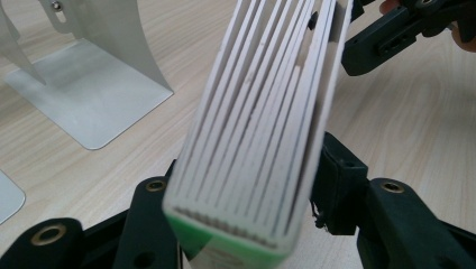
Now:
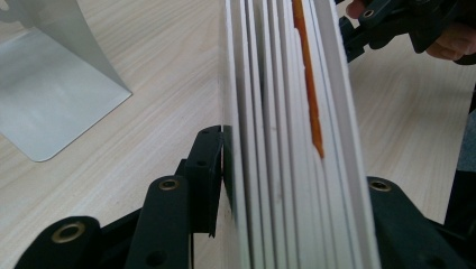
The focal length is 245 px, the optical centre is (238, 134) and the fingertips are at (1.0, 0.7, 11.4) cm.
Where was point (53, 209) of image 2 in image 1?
[107, 191]
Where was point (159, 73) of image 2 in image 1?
[198, 75]
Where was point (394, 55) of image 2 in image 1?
[411, 64]
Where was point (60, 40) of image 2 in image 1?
[106, 49]
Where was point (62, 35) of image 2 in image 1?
[110, 42]
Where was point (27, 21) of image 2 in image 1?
[78, 33]
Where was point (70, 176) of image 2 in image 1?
[121, 163]
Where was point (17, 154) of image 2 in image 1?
[72, 143]
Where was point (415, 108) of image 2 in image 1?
[437, 112]
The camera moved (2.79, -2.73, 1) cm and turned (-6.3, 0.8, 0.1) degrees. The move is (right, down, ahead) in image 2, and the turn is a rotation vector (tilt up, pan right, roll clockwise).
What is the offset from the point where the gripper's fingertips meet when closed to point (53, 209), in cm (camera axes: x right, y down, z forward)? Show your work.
Match in image 1: (107, 191)
Lens distortion: small
Without the rotation = (107, 191) rotated by (6.3, -0.8, -0.1) degrees = (105, 164)
Disparity in x = 105 - 53 = 52 px
Pixels from centre = 105 - 238 = -133 px
Depth = (focal length · move right - pixels from centre · move ahead) / disparity = (245 · 2.79 - (-133) · 1) / 52 = (683.55 - (-133)) / 52 = 816.55 / 52 = 15.7 cm
Right of the camera = (x - centre x) · depth / focal length = (53 - 238) · 15.7 / 245 = -11.9 cm
Down from the camera = (y - centre y) · depth / focal length = (209 - 134) · 15.7 / 245 = 4.8 cm
From the fingertips = (right, down, depth) - fingertips = (-11.9, 4.8, 15.7) - (1.0, 0.7, 11.4) = (-12.9, 4.1, 4.3) cm
Between the fingers? no
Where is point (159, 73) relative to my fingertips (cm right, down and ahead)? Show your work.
Match in image 1: (198, 75)
Lens distortion: small
Without the rotation = (198, 75) rotated by (6.3, -0.8, -0.1) degrees = (193, 45)
Disparity in x = 193 - 159 = 34 px
Pixels from centre = 193 - 238 = -45 px
Depth = (focal length · move right - pixels from centre · move ahead) / disparity = (245 · 2.79 - (-45) · 1) / 34 = (683.55 - (-45)) / 34 = 728.55 / 34 = 21.4 cm
Right of the camera = (x - centre x) · depth / focal length = (159 - 238) · 21.4 / 245 = -6.9 cm
Down from the camera = (y - centre y) · depth / focal length = (73 - 134) · 21.4 / 245 = -5.3 cm
From the fingertips = (right, down, depth) - fingertips = (-6.9, -5.3, 21.4) - (1.0, 0.7, 11.4) = (-7.9, -6.0, 10.0) cm
Between the fingers? no
